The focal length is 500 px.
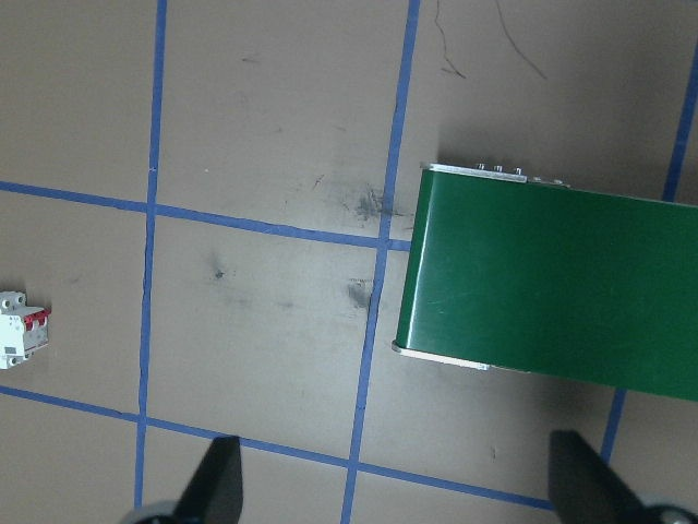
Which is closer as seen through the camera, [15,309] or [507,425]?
[507,425]

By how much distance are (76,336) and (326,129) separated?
1.187ft

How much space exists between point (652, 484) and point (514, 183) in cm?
33.4

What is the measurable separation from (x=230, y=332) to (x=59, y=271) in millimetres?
204

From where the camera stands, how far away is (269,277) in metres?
0.51

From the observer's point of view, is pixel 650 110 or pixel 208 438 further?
pixel 208 438

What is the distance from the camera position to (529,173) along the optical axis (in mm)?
455

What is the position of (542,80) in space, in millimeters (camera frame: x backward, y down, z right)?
(-441, -156, 164)

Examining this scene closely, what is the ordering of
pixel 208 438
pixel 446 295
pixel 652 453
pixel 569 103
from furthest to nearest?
pixel 208 438
pixel 652 453
pixel 569 103
pixel 446 295

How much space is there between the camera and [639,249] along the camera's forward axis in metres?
0.39

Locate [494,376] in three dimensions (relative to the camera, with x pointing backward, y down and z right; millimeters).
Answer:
(-491, 114, 136)

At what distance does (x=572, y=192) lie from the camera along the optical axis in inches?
15.17

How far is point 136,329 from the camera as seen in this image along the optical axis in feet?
1.79

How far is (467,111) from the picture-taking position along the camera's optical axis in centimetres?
45.6

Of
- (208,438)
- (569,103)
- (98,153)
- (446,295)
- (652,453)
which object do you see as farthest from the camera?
(208,438)

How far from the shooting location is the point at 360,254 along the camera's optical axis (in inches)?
19.42

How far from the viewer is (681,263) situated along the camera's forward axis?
38.2 cm

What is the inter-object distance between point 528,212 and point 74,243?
46.2 cm

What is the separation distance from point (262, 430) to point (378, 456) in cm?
12.8

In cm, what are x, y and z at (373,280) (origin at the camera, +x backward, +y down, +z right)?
(-49.5, 2.1, 1.8)

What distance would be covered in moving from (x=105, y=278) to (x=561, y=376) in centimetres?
46.3

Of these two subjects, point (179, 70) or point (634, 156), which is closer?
point (634, 156)

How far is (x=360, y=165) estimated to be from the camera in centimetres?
47.9
